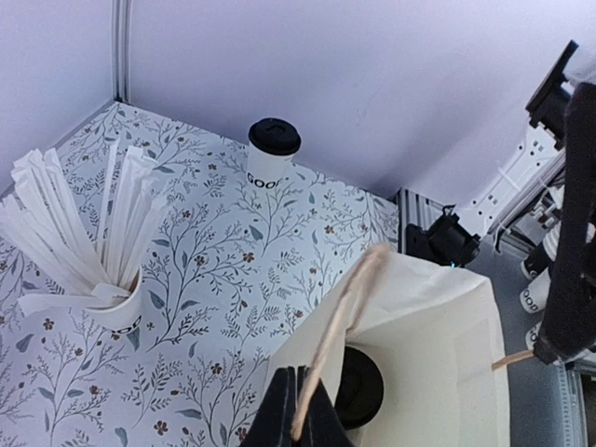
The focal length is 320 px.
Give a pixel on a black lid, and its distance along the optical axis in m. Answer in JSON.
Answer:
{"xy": [275, 137], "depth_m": 0.497}

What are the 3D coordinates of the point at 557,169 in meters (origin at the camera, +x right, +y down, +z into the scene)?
(0.582, -0.111, 0.533)

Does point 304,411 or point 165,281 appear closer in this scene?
point 304,411

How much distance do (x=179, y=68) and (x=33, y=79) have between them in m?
0.320

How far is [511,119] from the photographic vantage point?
20.98 inches

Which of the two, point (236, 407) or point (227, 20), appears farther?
point (227, 20)

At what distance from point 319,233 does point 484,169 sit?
0.420 metres

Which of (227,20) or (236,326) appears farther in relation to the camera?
(227,20)

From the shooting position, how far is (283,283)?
472mm

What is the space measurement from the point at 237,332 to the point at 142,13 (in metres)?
0.665

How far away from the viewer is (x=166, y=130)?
2.037 ft

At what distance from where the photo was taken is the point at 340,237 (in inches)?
22.27

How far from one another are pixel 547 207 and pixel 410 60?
0.719 metres

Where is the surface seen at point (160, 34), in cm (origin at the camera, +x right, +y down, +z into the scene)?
(-29.3, -40.0, 56.9)

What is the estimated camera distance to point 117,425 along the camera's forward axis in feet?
0.905

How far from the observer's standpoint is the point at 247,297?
44.0 cm

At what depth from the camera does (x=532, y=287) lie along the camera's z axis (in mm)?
575

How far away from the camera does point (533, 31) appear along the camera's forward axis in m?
0.399
